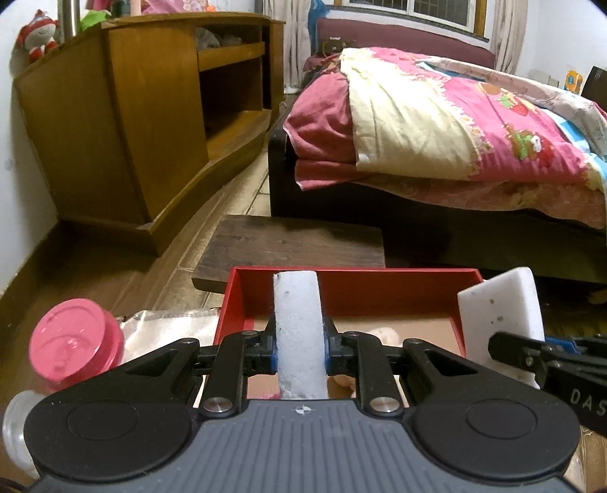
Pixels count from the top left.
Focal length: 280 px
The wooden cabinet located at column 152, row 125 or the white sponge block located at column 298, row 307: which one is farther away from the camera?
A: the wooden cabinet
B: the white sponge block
A
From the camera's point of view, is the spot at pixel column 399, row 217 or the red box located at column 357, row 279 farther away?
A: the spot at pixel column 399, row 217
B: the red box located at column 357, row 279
A
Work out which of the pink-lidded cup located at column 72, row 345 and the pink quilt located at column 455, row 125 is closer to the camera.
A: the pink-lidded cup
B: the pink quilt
A
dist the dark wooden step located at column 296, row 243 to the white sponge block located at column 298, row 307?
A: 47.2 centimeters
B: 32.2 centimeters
B
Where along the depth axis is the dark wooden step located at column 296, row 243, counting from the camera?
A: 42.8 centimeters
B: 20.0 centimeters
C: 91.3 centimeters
A
